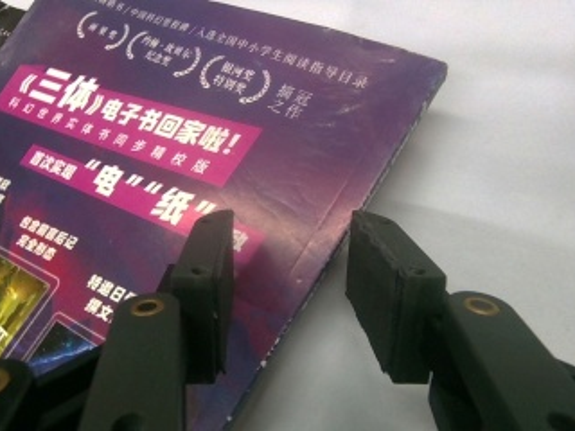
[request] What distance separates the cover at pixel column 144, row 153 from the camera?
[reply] Approx. 0.133 m.
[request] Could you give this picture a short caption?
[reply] Gripper reaching for a purple printed cover
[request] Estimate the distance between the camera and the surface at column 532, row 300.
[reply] Approx. 0.105 m.
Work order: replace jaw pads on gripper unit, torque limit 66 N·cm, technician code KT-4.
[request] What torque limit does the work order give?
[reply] The work order gives a torque limit of 66 N·cm.
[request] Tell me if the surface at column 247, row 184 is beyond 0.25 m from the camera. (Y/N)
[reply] N.
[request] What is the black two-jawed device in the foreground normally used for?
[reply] It is used for grasping and holding objects.
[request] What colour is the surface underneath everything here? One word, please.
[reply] White
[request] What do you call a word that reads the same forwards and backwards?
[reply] A palindrome
